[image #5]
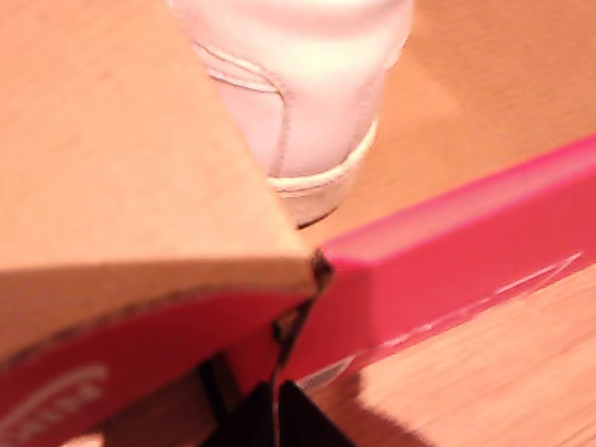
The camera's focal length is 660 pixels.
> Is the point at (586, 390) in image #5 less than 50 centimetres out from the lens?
yes
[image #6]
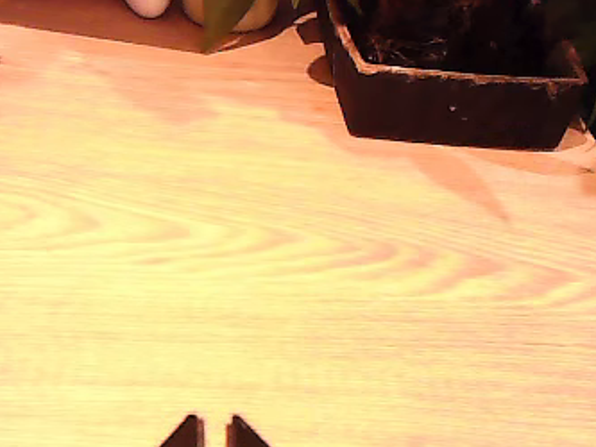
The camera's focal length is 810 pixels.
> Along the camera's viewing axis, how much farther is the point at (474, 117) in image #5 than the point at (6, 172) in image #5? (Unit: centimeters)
14.3 centimetres
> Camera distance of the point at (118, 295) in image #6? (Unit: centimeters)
31.4 centimetres
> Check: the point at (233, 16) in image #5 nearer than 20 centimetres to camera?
yes
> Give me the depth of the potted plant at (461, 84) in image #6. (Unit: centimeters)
42.5 centimetres
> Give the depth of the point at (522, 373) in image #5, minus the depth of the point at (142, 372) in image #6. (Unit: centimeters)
-7.2 centimetres
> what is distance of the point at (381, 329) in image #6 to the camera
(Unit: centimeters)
32.3 centimetres
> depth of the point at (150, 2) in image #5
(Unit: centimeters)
11.2 centimetres
